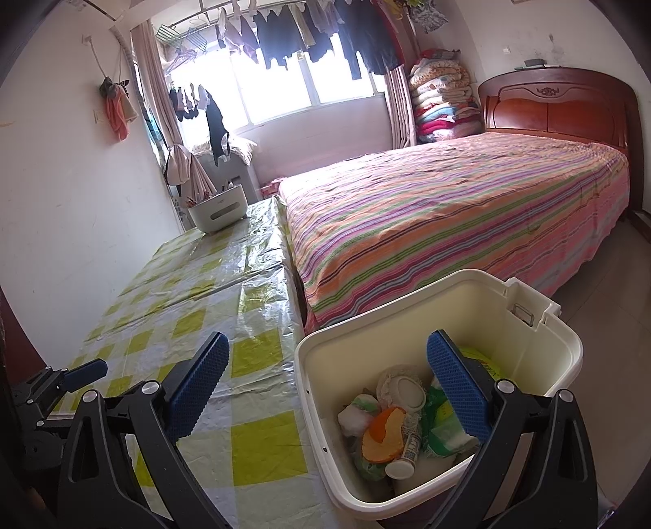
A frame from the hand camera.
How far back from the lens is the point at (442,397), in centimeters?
22.7 cm.

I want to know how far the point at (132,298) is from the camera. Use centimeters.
50.2 cm.

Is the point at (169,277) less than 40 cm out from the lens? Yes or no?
No.

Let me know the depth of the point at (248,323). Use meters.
0.283 m.

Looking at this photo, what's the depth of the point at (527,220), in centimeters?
41.4 cm.

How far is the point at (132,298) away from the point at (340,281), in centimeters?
54.8 cm.

